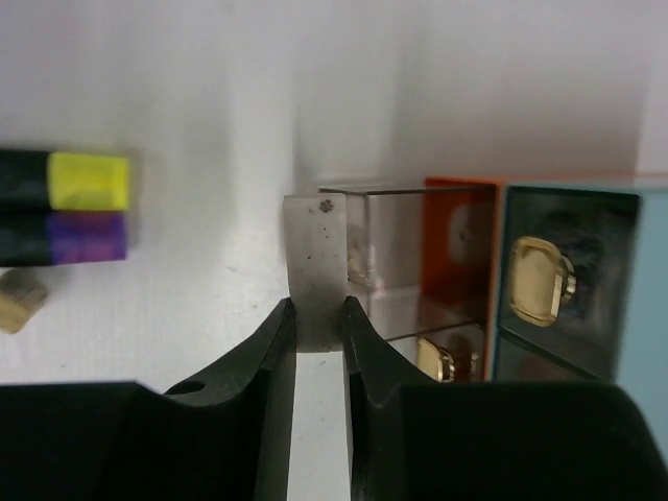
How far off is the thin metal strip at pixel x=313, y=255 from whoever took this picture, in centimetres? 14.3 cm
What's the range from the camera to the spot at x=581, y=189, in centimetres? 17.0 cm
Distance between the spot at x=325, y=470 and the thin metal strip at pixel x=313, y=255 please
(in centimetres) 22.3 cm
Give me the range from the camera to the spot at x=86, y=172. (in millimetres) 194 mm
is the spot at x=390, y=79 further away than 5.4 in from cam yes
